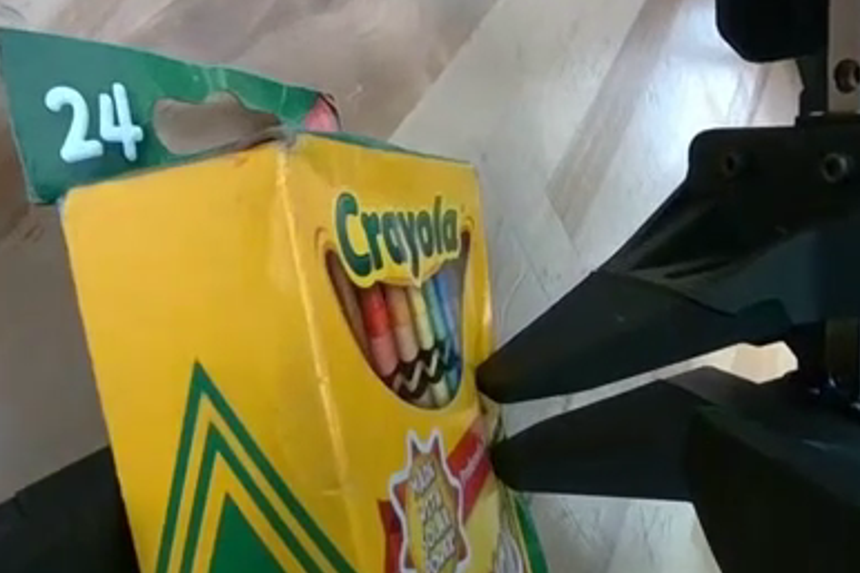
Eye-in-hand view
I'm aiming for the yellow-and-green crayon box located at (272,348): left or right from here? left
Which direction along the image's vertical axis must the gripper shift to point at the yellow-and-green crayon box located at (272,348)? up
